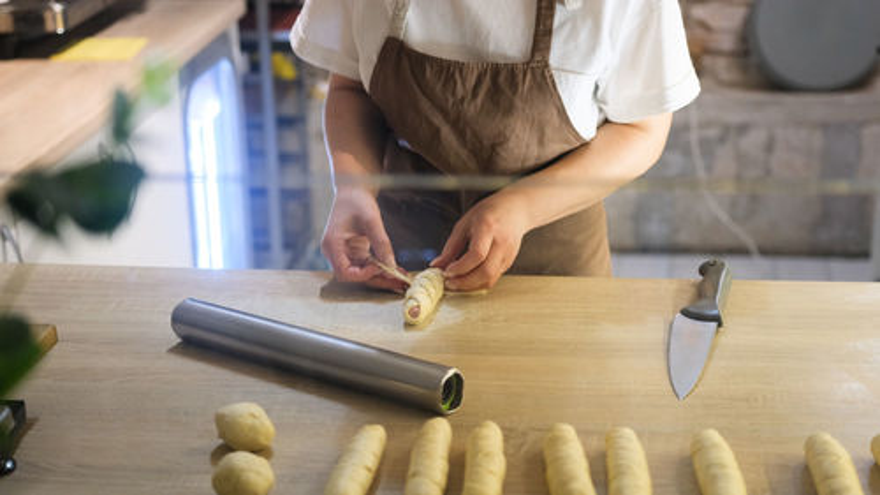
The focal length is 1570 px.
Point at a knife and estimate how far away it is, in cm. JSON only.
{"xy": [697, 328], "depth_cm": 200.3}
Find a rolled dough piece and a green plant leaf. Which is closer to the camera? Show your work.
Rolled dough piece: pixel (245, 427), depth ≈ 174.6 cm
Green plant leaf: pixel (101, 194), depth ≈ 117.5 cm
Compare the depths: 117.5 < 174.6
Closer: green plant leaf
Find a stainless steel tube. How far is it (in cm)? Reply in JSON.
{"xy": [319, 354], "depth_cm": 187.4}
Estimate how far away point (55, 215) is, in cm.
118.1
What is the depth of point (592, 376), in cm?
190.7
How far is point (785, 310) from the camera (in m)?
2.05
